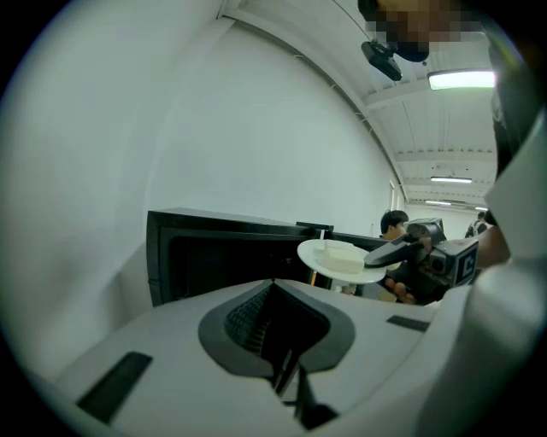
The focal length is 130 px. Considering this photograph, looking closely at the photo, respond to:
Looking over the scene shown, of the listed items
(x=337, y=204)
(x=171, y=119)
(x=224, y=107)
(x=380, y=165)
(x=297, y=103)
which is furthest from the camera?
(x=380, y=165)

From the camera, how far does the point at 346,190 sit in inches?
53.96

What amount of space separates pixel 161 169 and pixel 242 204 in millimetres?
471

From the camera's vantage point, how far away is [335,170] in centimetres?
122.7

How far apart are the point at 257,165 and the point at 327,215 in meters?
0.814

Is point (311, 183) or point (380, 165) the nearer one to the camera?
point (311, 183)

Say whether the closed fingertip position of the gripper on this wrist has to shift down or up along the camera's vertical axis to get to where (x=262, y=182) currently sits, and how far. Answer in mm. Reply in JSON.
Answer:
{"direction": "up", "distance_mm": 283}

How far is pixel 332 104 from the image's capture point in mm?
1191

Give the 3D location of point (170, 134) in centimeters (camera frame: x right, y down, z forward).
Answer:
(-53.1, -43.1, 48.6)

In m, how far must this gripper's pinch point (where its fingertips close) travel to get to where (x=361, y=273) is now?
0.115

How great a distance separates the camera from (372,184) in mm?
1856

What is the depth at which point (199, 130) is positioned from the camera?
56.5 centimetres

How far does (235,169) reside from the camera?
702 millimetres

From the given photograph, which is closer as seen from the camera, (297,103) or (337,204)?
(297,103)

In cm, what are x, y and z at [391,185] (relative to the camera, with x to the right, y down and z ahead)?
(309.0, -86.0, 266.8)

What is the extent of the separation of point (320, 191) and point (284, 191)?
41.8cm

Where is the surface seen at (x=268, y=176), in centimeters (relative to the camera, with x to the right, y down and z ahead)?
(-3.5, -27.6, 82.4)

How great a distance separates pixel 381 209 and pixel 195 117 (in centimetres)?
320.1

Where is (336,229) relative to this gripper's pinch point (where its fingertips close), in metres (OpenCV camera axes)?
(0.659, 0.066, 1.191)

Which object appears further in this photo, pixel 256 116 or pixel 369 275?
pixel 256 116

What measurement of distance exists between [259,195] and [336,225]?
93.3 centimetres

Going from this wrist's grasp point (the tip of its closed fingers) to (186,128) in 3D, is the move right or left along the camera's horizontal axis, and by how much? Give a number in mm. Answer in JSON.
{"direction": "left", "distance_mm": 472}

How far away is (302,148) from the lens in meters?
0.960

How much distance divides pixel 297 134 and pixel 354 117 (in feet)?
4.880

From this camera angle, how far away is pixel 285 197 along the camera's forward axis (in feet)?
2.976

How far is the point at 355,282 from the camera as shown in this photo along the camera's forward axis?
0.124m

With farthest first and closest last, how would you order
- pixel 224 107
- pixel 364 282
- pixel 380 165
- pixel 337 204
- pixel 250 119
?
pixel 380 165 > pixel 337 204 > pixel 250 119 > pixel 224 107 > pixel 364 282
